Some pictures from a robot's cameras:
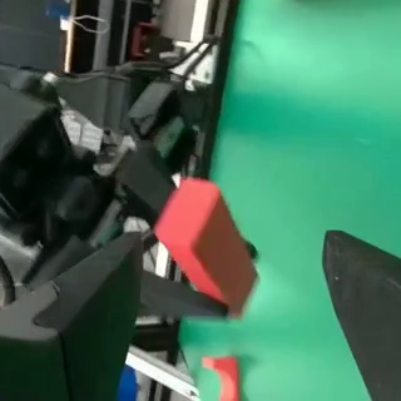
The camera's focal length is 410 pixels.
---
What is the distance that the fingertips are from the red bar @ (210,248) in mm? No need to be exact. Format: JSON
{"result_mm": 36}
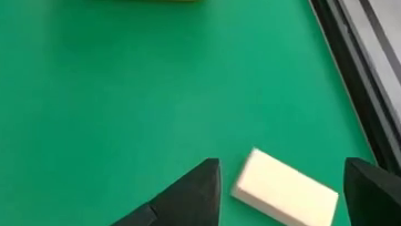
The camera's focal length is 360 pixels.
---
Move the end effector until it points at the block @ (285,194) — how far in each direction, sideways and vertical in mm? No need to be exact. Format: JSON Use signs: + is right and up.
{"right_mm": 12, "up_mm": -66}
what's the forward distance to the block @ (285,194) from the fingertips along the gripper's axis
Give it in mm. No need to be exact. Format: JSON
{"result_mm": 87}
